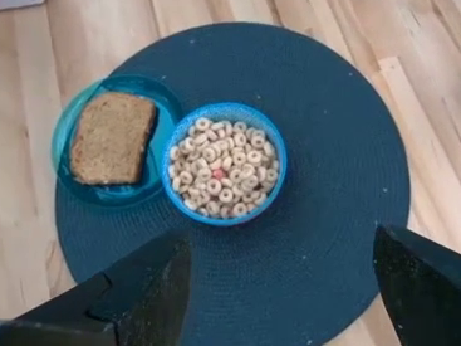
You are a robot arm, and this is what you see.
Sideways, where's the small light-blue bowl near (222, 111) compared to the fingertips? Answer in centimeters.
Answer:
left 3.7
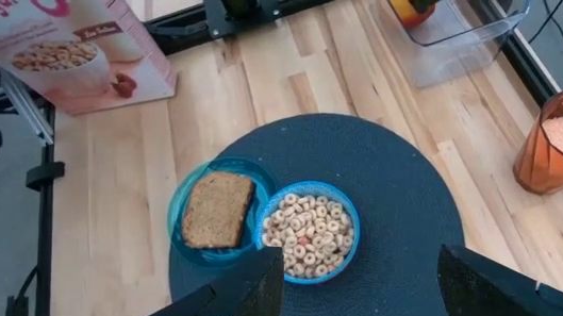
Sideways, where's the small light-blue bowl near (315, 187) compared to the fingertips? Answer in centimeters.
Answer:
left 3.2
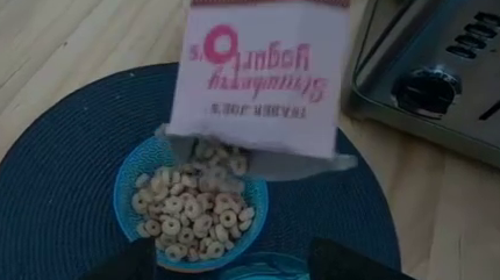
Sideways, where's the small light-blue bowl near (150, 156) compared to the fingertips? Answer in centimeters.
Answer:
left 5.5
